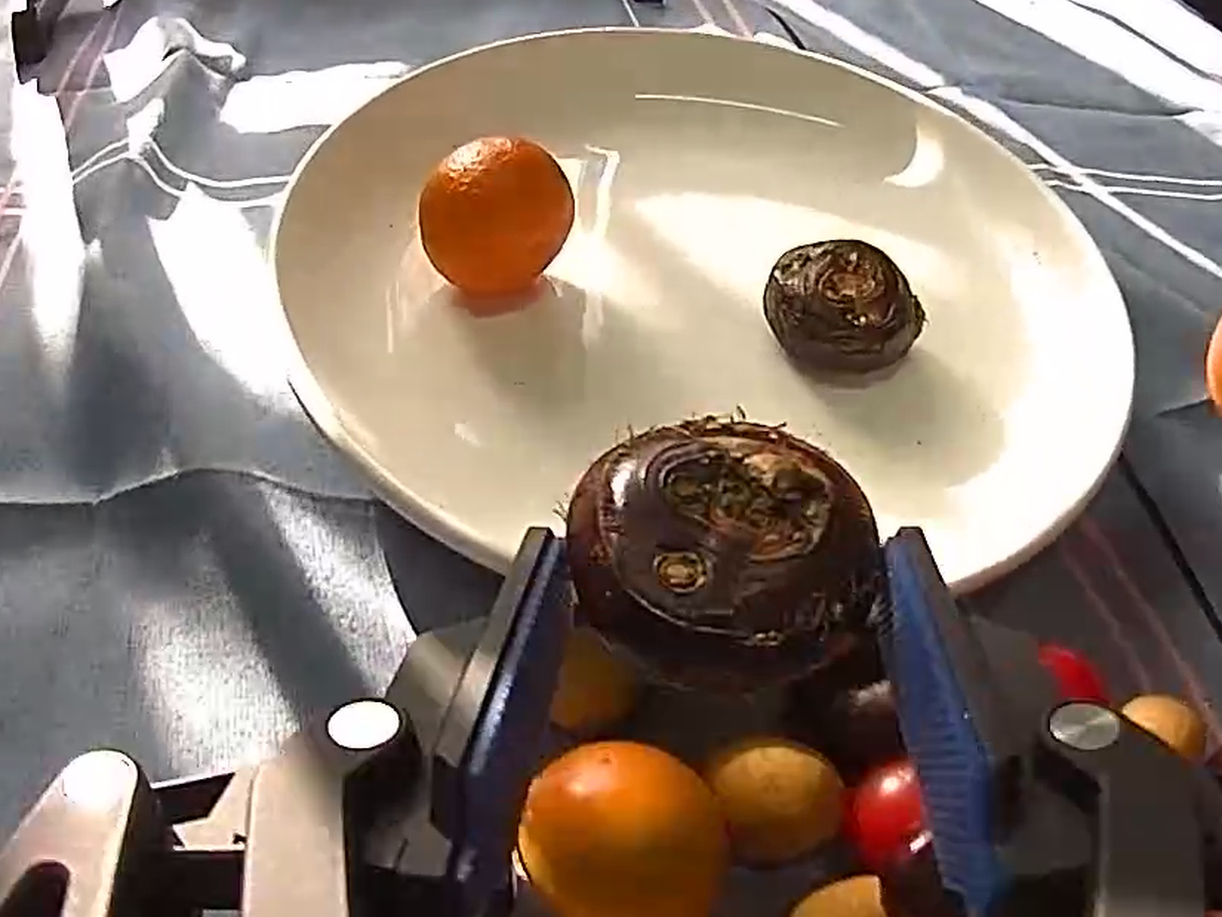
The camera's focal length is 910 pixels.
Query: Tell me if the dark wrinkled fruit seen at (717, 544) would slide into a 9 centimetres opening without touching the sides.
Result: Yes
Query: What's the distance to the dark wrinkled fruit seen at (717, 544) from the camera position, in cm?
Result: ~11.3 centimetres
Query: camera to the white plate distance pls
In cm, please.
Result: ~34.0 centimetres
